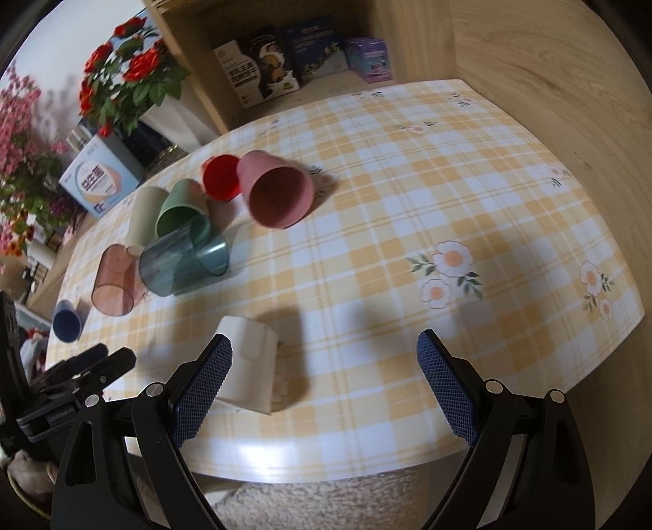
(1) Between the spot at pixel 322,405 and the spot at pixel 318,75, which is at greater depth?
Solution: The spot at pixel 318,75
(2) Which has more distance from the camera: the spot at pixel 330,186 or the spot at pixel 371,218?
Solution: The spot at pixel 330,186
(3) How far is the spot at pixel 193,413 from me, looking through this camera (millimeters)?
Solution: 71 mm
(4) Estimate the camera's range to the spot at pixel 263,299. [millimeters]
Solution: 237 mm
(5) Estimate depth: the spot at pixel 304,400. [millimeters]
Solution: 181 mm
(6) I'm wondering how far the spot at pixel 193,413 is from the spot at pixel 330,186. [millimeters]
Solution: 272 mm
